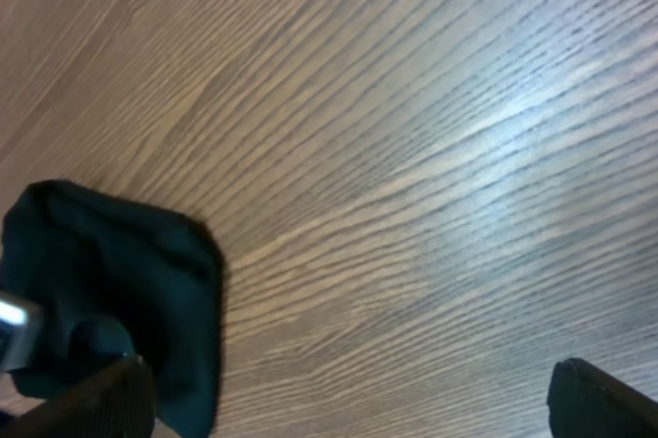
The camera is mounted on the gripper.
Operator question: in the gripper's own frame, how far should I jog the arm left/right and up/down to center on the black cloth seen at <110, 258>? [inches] 7.6 inches left, 5.1 inches down.
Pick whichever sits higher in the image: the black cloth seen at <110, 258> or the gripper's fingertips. The black cloth seen at <110, 258>.
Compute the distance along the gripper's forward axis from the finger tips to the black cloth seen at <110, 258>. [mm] About 261 millimeters.
